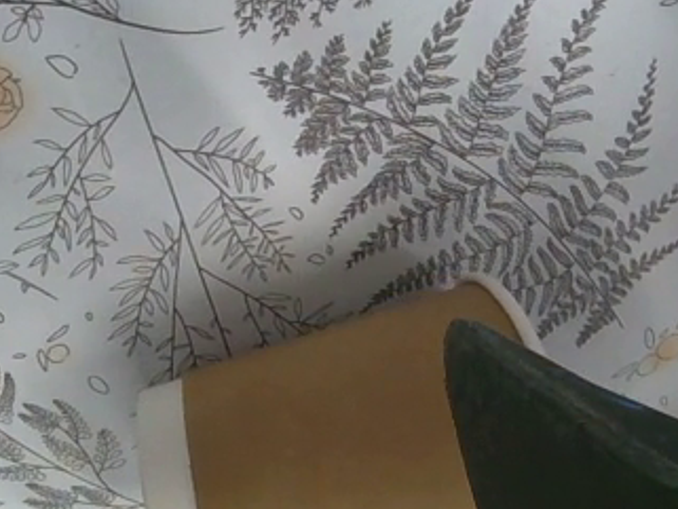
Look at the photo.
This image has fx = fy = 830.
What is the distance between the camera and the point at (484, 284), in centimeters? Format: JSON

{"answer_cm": 21.7}

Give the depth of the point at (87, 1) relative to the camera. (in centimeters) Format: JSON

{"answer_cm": 16.4}

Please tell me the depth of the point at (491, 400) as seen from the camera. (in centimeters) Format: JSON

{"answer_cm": 13.0}

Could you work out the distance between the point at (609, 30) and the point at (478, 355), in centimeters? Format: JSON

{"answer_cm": 12.1}

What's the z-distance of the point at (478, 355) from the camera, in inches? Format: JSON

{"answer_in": 5.4}

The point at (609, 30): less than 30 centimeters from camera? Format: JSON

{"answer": true}

